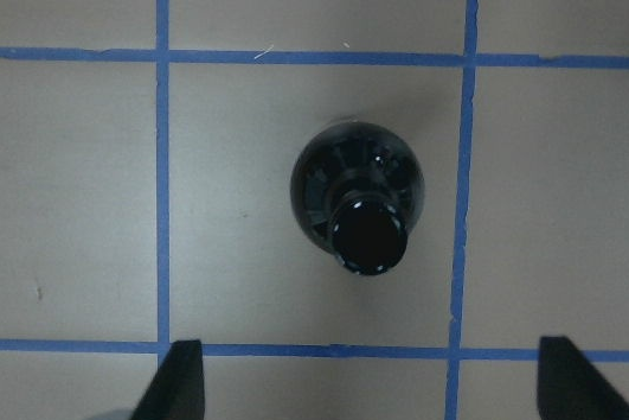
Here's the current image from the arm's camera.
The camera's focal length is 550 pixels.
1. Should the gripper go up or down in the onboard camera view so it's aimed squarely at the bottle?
up
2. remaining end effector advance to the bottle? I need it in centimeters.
11.1
